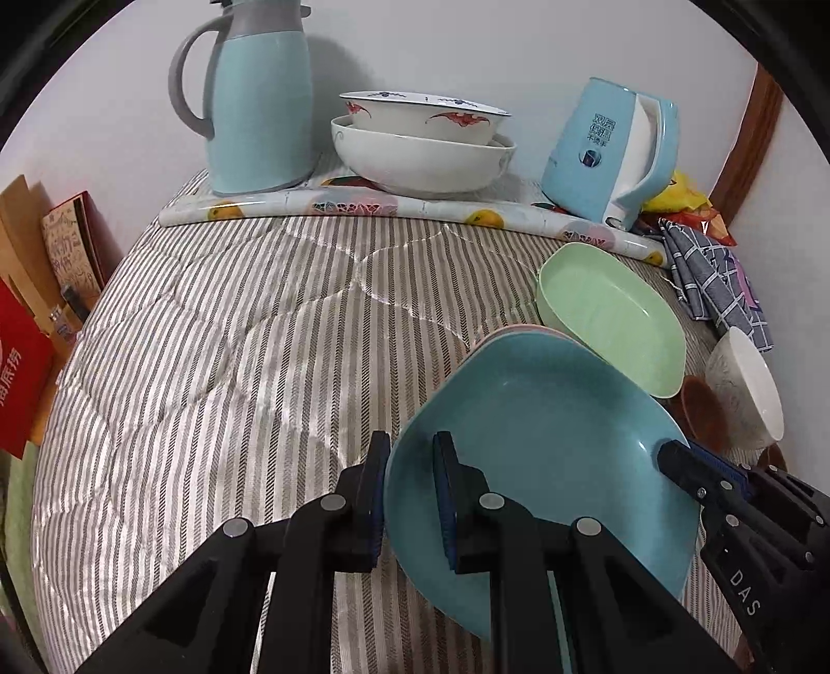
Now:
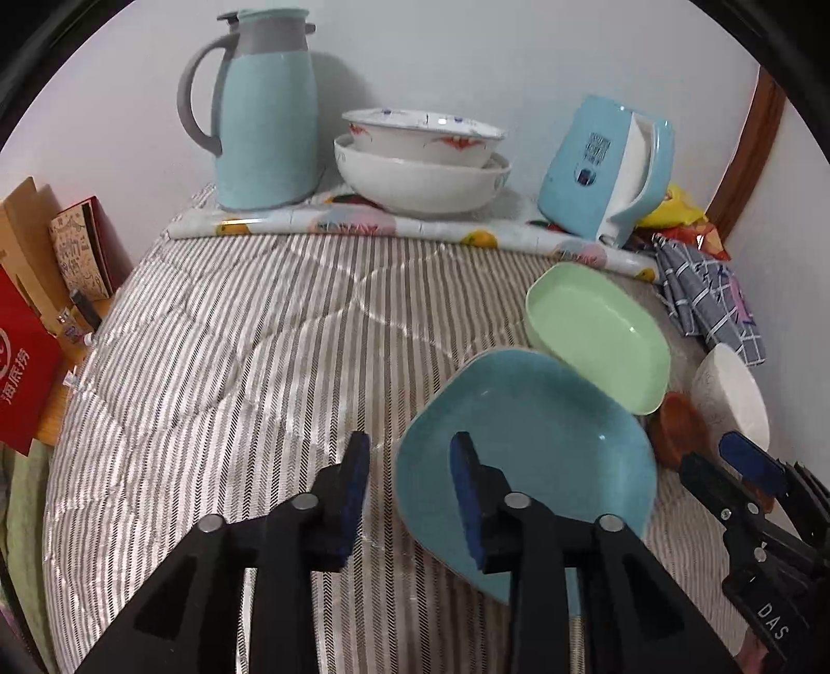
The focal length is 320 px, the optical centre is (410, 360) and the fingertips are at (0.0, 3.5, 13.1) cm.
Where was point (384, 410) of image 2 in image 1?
[391, 396]
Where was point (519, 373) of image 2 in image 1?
[536, 357]
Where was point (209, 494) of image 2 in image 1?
[198, 494]
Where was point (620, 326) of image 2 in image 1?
[633, 308]
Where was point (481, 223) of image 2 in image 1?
[485, 203]
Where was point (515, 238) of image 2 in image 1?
[522, 218]
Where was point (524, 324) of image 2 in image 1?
[537, 304]
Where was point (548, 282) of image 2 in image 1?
[559, 261]
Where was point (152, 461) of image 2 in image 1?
[138, 459]
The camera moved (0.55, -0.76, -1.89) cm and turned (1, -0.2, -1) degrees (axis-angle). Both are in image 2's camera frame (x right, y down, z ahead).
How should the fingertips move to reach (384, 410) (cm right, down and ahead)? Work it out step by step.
Same point in image 1: (391, 396)
Lens distortion: small
Without the rotation = (391, 396) rotated by (-1, 0.2, 1) degrees = (391, 401)
Disparity in y = 401 - 410 = -9 px, too small to triangulate
Estimated depth ≈ 19.4 cm
Right of the camera = (x - centre x) · depth / focal length = (384 - 410) · 19.4 / 320 = -1.6 cm
Down from the camera = (y - centre y) · depth / focal length = (410 - 360) · 19.4 / 320 = 3.0 cm
Offset = (right, down, depth) - fingertips = (-1.6, 3.0, 19.4) - (0.0, 3.5, 13.1) = (-1.6, -0.5, 6.3) cm
Between the fingers? no
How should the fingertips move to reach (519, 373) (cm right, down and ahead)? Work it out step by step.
Same point in image 1: (536, 357)
Lens distortion: too large to triangulate
Estimated depth ≈ 19.6 cm
Right of the camera ≈ 7.0 cm
Down from the camera ≈ 0.8 cm
Offset = (right, down, depth) - fingertips = (7.0, 0.8, 19.6) - (0.0, 3.5, 13.1) = (7.0, -2.7, 6.5) cm
Between the fingers? no
